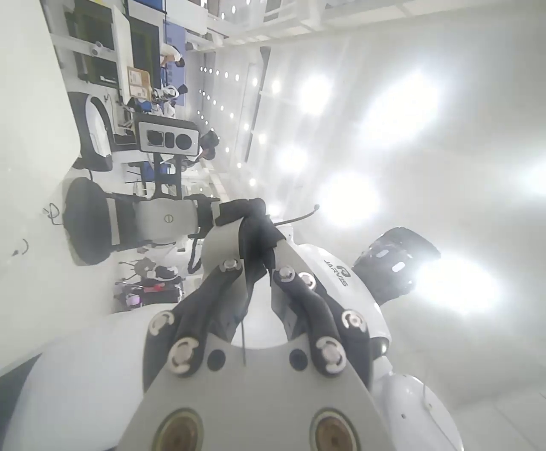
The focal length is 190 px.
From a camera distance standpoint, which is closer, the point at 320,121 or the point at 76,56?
the point at 76,56

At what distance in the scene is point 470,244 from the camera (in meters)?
2.50

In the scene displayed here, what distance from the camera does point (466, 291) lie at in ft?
8.24

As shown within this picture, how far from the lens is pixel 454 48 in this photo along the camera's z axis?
2.61m

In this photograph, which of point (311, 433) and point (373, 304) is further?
point (373, 304)

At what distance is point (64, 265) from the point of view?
1694 mm

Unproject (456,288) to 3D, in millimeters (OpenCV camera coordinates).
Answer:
(2638, 869, 2588)

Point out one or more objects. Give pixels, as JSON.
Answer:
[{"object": "zip tie", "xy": [298, 219]}]

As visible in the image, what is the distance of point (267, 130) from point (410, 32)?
11.070 ft

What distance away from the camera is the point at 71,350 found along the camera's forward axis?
0.934 feet

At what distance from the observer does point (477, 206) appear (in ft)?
8.07

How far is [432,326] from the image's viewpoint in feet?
9.11

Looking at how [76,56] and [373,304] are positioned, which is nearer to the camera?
[373,304]

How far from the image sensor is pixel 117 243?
170mm

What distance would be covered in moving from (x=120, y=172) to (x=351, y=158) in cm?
431.8

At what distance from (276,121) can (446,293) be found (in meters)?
5.10

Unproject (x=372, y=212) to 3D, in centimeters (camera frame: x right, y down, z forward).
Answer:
(201.8, -22.0, 349.2)

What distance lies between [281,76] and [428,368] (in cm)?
667.8
